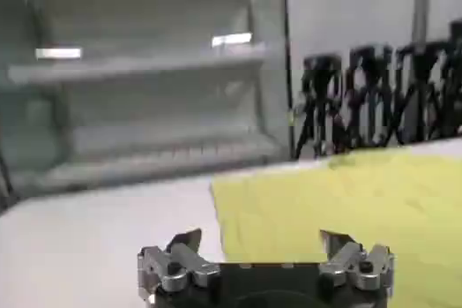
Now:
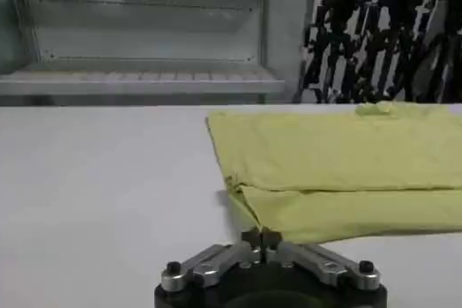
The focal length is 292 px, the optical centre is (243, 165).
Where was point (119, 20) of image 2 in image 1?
[139, 113]
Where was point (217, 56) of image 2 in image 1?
[222, 129]
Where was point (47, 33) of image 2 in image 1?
[82, 132]
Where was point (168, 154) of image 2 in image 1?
[179, 214]
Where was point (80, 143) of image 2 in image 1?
[116, 215]
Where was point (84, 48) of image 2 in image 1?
[111, 139]
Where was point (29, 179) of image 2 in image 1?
[84, 243]
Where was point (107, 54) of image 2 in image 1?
[130, 141]
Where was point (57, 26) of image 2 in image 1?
[90, 124]
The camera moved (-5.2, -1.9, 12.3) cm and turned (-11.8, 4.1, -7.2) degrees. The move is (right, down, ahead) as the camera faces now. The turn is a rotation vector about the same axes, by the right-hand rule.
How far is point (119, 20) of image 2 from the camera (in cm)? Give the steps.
In image 1: (139, 113)
Lens distortion: small
Without the rotation = (139, 113) rotated by (11.8, -4.1, 7.2) degrees = (119, 29)
Disparity in y = 29 - 20 = 9 px, too small to triangulate
Depth by eye: about 112.1 cm
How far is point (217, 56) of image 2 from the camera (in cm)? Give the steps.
In image 1: (222, 129)
Lens distortion: small
Without the rotation = (222, 129) rotated by (11.8, -4.1, 7.2) degrees = (208, 61)
Disparity in x = 208 - 217 = -9 px, too small to triangulate
Depth by eye: about 124.9 cm
